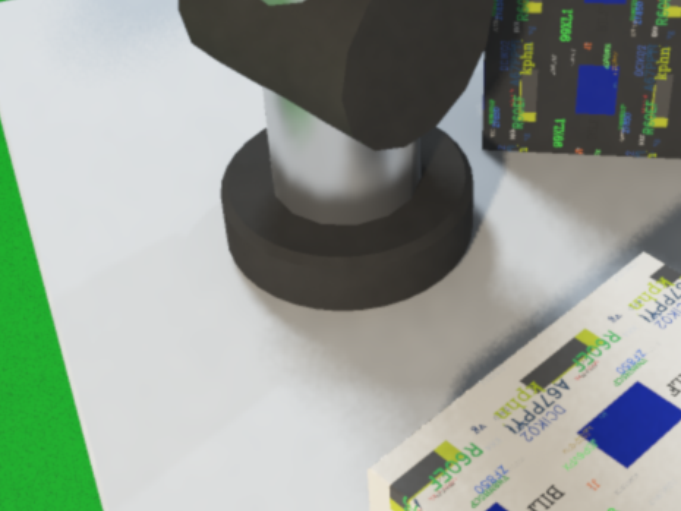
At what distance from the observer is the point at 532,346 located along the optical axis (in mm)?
538

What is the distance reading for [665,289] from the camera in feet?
1.829

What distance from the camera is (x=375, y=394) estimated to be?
610 mm

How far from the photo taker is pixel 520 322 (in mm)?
637

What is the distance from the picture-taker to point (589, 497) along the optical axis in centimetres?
48.5

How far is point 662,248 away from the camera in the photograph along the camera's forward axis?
2.194 ft

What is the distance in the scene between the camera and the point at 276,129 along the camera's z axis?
62.3 cm

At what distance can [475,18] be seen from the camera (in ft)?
1.942

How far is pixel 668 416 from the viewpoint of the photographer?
509mm
